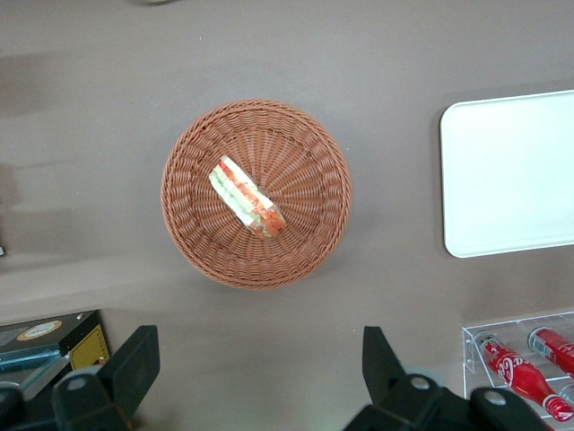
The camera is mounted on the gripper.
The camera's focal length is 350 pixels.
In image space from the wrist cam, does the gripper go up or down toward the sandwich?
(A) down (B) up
(B) up
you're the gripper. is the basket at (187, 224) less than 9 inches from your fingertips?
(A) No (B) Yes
(A) No
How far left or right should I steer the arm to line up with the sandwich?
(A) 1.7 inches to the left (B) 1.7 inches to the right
(A) 1.7 inches to the left
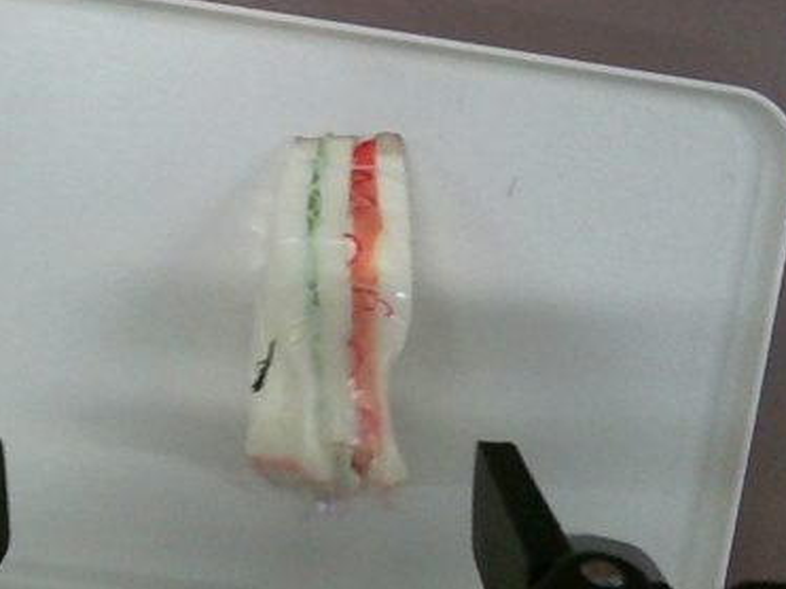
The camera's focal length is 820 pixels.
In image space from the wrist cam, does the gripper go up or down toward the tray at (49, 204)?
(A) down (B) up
(B) up
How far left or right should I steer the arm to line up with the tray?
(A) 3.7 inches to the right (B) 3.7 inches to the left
(B) 3.7 inches to the left
